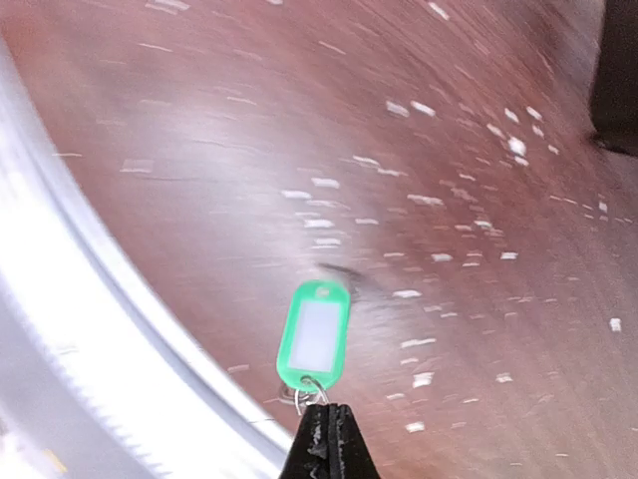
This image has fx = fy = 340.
Q1. From this vantage point, how far off is pixel (293, 257) in centimetres? No need to be exact. Leave out the unit.
A1. 15

Q2. From this vantage point, how far off is pixel (433, 63) in centimetres? No need to be exact. Leave out the unit.
A2. 11

Q3. From this vantage point, how far off is pixel (116, 88) in centimetres? No need to be exact. Leave out the unit.
A3. 15

Q4. From this vantage point, how far off is pixel (357, 185) in centimetres? No need to be exact. Leave out the unit.
A4. 13

Q5. From this vantage point, how far off is pixel (218, 277) in centimetres? No need to be exact. Leave out the unit.
A5. 16

Q6. From this vantage point, how far off is pixel (252, 311) in centimetres? No need to be exact. Leave out the unit.
A6. 16

Q7. If I'm looking through this camera, how far away is pixel (386, 460) in centimetres? No need to be exact. Leave out the unit.
A7. 17

